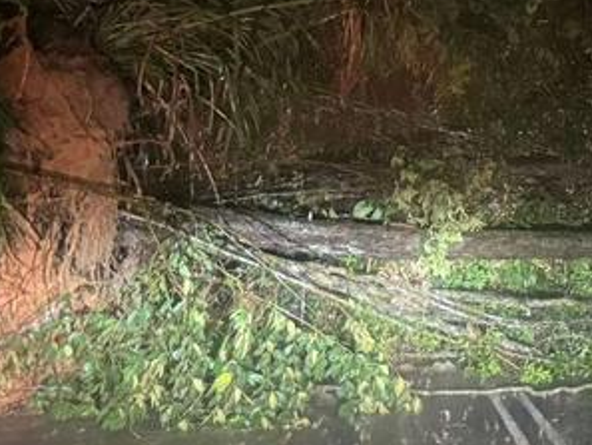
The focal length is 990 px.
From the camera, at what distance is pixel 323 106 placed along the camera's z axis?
31.2 feet

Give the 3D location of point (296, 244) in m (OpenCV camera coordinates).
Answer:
(0.00, 0.18, 8.36)

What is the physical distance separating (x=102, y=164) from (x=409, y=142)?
3.07 m

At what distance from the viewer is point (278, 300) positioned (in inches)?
317

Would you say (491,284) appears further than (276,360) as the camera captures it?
Yes

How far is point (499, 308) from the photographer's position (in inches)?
335

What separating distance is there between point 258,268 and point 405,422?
182cm

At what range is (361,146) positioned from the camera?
957 cm

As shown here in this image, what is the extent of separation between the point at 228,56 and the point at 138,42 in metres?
0.79

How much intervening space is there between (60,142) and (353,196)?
101 inches

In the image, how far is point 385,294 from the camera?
824 cm

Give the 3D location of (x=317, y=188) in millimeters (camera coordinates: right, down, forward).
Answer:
(200, -304, 8864)

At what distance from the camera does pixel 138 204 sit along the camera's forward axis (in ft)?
26.2

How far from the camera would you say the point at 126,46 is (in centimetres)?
847

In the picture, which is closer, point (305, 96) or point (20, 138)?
point (20, 138)

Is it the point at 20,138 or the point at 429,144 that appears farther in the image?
the point at 429,144

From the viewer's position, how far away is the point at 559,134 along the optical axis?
416 inches

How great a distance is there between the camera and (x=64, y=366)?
306 inches

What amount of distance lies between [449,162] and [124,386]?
3.55 m

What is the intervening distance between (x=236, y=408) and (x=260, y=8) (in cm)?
352

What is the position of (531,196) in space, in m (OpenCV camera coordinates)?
(2.29, -0.25, 9.46)
